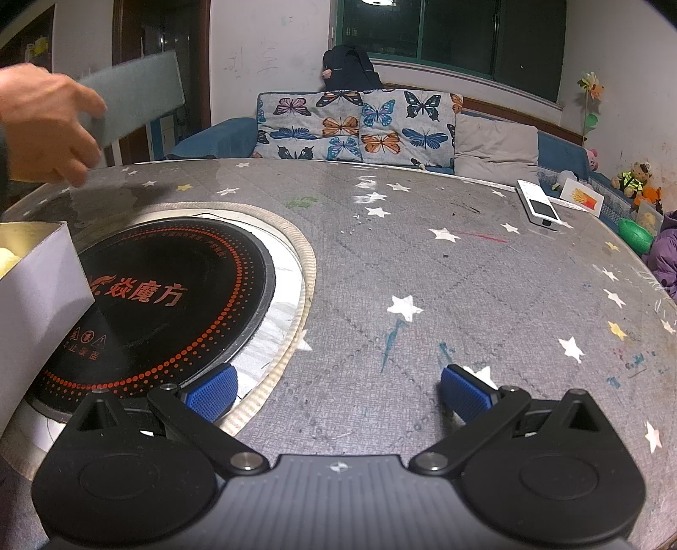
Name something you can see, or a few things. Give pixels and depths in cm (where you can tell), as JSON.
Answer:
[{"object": "table", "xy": [466, 271], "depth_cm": 24.0}, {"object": "box", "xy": [38, 279]}, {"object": "white remote", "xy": [540, 205], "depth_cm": 36.2}]

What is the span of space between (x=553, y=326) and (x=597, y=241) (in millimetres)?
269

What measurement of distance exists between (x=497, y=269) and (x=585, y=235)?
239mm

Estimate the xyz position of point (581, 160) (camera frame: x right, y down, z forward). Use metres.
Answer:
(1.756, -0.943, 1.615)

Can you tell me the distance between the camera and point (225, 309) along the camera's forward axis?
19.7 cm

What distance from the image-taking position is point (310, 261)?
23.8cm

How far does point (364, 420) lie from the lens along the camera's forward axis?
0.449 feet

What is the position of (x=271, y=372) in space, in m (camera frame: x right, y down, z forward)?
(-0.034, 0.042, 0.157)

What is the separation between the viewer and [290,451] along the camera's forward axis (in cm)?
12.3

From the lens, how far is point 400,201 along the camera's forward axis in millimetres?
346

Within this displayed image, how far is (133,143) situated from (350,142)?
1803 mm

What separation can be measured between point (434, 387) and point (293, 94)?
6.133ft

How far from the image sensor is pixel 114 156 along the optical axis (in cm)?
193.5

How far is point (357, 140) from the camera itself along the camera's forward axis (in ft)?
5.244

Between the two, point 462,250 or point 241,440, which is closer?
point 241,440

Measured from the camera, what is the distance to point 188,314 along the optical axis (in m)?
0.191

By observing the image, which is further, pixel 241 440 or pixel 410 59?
pixel 410 59

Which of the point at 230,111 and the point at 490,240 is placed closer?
the point at 490,240
